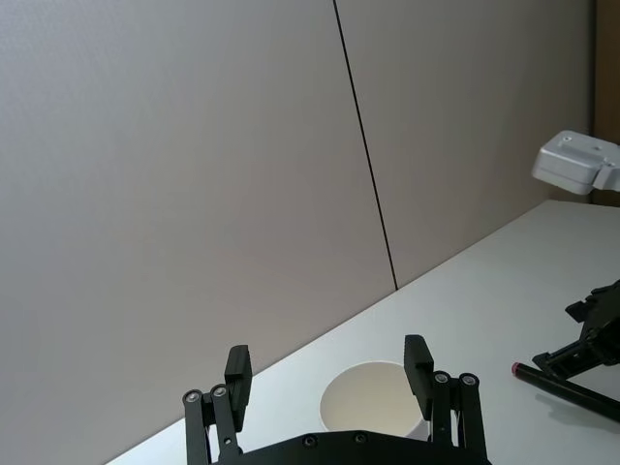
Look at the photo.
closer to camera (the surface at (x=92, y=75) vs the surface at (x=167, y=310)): The surface at (x=92, y=75).
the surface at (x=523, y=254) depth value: 644 mm.
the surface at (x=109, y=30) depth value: 380 mm.
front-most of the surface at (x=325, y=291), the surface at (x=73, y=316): The surface at (x=73, y=316).
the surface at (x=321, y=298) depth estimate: 568 mm.
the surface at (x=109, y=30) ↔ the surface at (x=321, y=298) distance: 418 mm.
